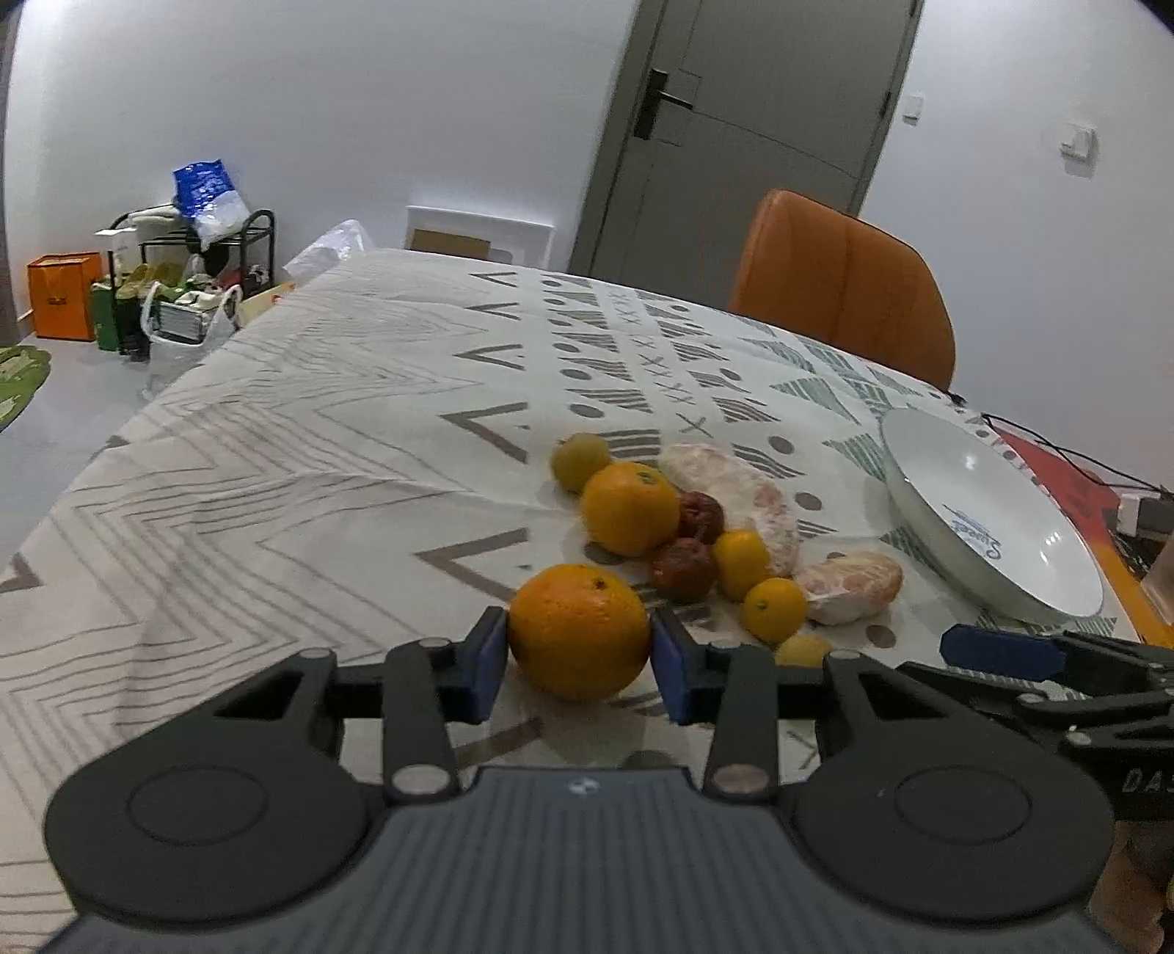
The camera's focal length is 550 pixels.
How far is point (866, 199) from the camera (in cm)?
146.5
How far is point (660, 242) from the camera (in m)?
1.592
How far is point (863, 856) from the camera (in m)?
0.042
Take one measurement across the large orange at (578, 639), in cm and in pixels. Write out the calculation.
Physical span: about 3.7 cm
Edges: (578, 565), (578, 701)
Span in pixels = 701 - 565 = 136 px
